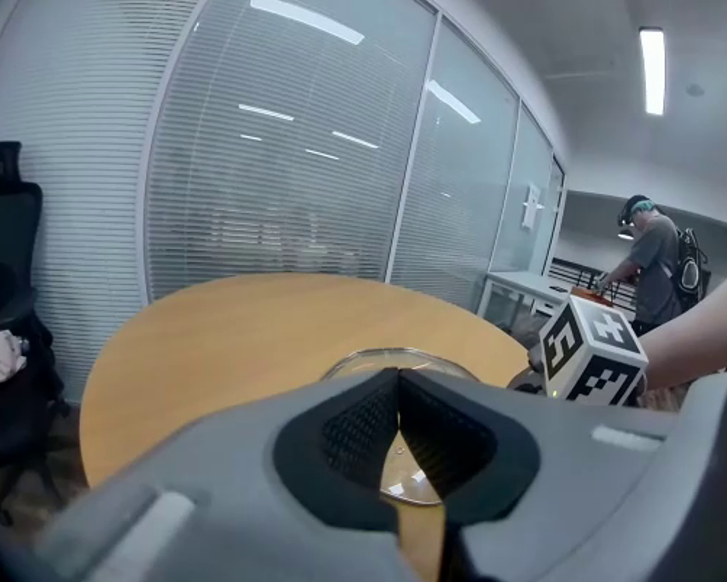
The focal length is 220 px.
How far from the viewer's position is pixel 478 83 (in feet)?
3.160

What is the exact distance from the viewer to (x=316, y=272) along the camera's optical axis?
1005 millimetres

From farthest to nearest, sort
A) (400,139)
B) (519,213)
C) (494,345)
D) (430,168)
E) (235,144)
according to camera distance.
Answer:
(519,213) > (430,168) > (400,139) > (235,144) > (494,345)

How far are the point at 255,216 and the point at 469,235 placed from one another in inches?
53.09

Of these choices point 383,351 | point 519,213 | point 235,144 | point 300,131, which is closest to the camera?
point 383,351

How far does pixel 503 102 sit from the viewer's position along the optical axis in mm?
1122

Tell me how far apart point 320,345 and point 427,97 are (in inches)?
50.84

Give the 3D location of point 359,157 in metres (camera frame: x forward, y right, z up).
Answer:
(0.879, -0.030, 0.602)

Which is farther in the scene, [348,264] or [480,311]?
[480,311]

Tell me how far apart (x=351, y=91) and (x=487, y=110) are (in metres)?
1.091

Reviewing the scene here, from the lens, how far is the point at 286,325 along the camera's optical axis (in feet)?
1.686

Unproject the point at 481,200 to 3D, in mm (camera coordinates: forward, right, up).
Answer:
(1360, 857, 656)

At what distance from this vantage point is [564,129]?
71.36 inches

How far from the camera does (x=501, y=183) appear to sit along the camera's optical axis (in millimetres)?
1417

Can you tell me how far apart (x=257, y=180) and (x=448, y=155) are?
1.046 metres

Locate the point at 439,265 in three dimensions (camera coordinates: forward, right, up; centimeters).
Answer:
(136.7, 49.7, 16.2)

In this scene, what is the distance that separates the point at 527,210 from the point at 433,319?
2090mm

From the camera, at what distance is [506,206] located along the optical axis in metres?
1.544

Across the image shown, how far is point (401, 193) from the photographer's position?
1034 mm

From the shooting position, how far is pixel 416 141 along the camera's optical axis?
0.948m

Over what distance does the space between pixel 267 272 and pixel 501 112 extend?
198.3 centimetres

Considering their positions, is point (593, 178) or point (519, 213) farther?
point (593, 178)

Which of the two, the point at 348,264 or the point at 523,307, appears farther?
the point at 523,307
